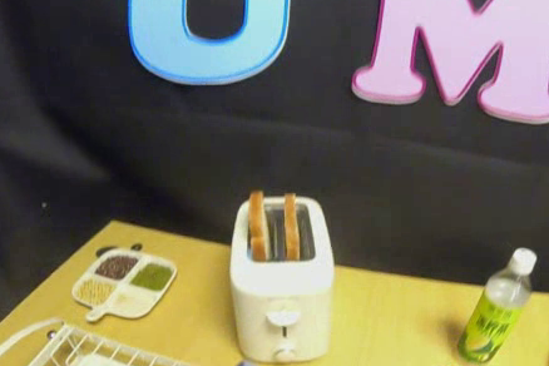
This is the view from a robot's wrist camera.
### To push the green drink bottle at (508, 288) away from the white toaster, should I put my hand on the right or left side of the green drink bottle at (508, 288), as seen from the camera?
Left

### If I crop a thin strip at a time from the right side, which of the white toaster or the green drink bottle at (508, 288) stays in the picture longer?
The white toaster

